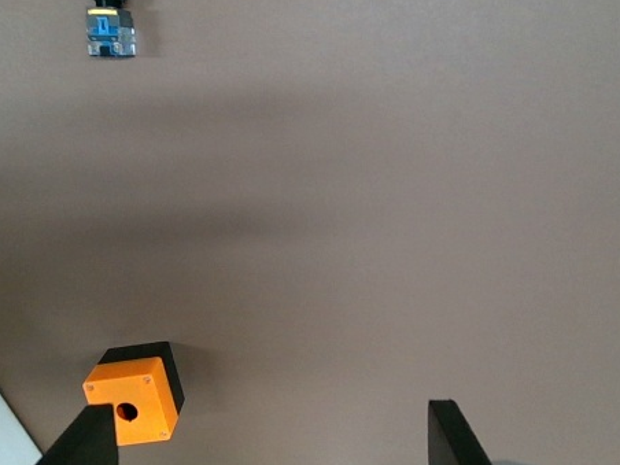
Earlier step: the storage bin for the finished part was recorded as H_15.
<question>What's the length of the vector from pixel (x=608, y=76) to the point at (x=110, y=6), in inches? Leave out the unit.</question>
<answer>17.8</answer>
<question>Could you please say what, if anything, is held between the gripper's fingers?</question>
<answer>Nothing is held between them.</answer>
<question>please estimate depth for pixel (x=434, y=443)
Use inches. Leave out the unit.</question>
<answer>5.8</answer>
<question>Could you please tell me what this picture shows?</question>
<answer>It shows a mostly empty greyish-brown surface with an orange and black box that has a hole in its face, a small blue and clear component, and the dark tips of a gripper at the lower edge.</answer>
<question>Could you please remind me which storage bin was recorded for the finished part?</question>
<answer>H_15</answer>
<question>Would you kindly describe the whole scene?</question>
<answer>A plain greyish-brown surface fills most of the view, with soft shadows on the left. An orange and black box with a round hole sits at the lower left, and a small blue, clear and black part lies near the top left. Two dark gripper fingers reach in from the bottom edge, and a pale object shows in the lower left corner.</answer>
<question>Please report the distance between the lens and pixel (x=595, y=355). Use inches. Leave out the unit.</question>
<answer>22.7</answer>
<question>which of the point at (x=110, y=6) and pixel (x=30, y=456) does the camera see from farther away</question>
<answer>pixel (x=30, y=456)</answer>
